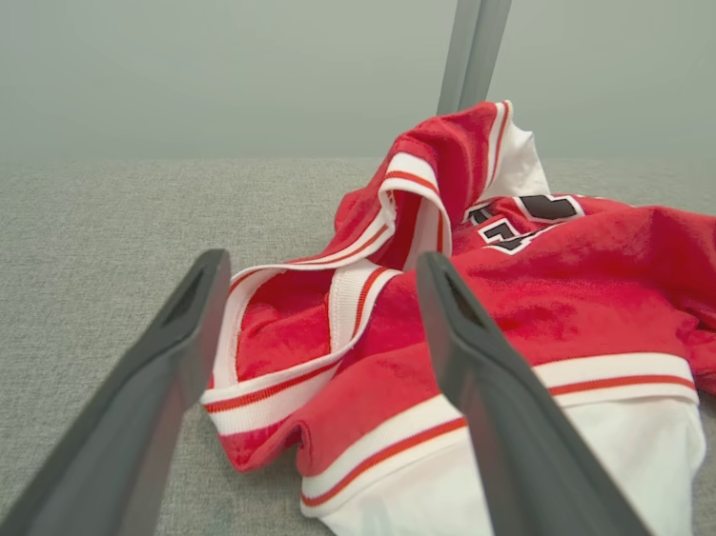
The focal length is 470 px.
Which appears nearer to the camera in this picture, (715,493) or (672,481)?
(672,481)

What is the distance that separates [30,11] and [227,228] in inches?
19.30

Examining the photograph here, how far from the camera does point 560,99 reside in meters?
0.705

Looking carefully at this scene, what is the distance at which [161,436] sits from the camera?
0.070 metres

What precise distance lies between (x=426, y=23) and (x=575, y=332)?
53.1 cm

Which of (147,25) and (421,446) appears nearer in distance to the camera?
(421,446)

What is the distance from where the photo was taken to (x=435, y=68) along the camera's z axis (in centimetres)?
63.9

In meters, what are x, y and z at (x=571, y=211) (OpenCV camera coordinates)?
(0.106, -0.029, 0.245)

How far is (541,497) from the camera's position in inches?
2.45

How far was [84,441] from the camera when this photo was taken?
6.0 centimetres

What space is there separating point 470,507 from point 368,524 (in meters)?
0.033

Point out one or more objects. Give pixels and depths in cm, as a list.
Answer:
- striped collar [303, 331]: 20.4 cm
- jersey [599, 294]: 21.7 cm

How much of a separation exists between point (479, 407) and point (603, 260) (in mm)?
165

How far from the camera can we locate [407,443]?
16.8 cm

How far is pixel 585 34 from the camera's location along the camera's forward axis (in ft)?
2.132

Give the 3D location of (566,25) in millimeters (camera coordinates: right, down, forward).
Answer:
(280, -329, 638)

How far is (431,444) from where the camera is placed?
0.168 m

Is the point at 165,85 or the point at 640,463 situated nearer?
the point at 640,463
